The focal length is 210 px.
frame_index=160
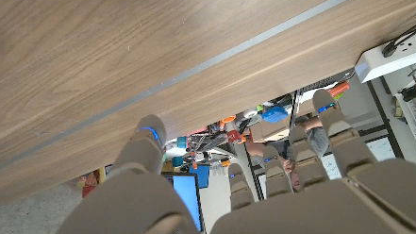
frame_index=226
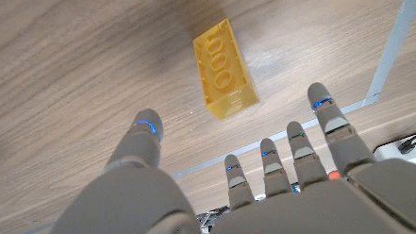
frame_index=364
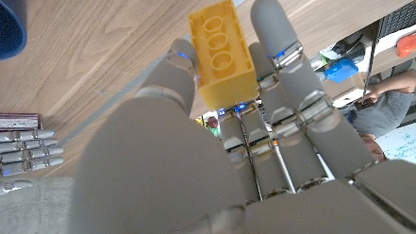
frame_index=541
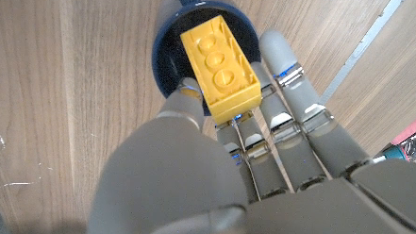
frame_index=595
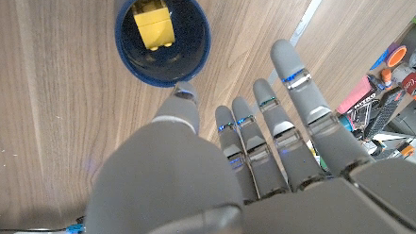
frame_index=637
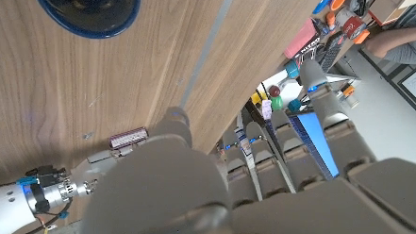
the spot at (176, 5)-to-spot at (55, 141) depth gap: 0.086 m.
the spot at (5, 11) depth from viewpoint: 0.277 m.
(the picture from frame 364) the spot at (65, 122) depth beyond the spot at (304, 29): 0.110 m.
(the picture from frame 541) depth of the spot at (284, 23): 0.259 m.
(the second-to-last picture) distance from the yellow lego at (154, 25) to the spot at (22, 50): 0.161 m.
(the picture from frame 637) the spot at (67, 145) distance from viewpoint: 0.480 m.
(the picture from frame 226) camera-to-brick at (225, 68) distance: 0.148 m.
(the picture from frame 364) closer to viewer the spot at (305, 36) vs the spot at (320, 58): The spot at (305, 36).
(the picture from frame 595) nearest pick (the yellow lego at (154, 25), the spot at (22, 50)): The yellow lego at (154, 25).
